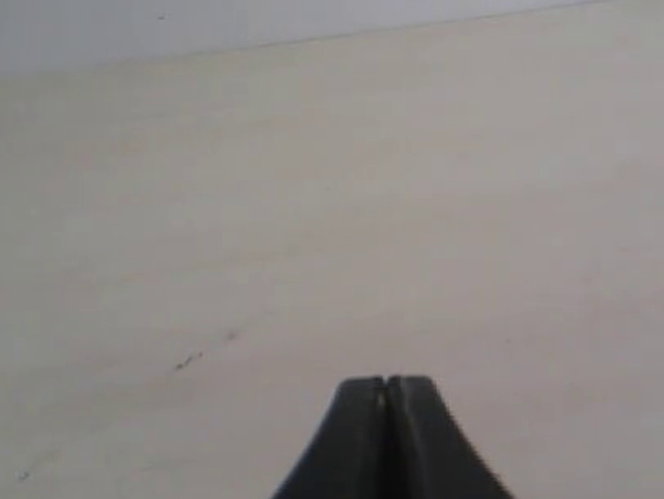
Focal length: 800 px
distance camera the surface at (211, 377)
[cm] 36.9cm, roughly.
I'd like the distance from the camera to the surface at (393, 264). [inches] Somewhere near 16.5in.
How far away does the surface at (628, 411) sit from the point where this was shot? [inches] 13.0in or so.
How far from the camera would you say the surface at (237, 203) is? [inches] About 18.8in.
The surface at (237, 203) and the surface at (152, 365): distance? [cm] I get 13.1cm.
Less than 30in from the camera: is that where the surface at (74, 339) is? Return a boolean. True
